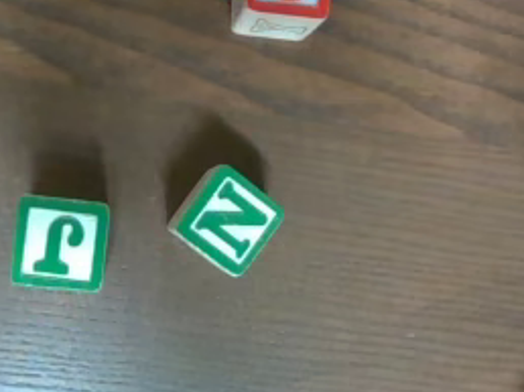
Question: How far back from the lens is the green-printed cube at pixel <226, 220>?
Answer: roughly 22.9 centimetres

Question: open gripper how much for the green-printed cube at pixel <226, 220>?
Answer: roughly 3.0 centimetres

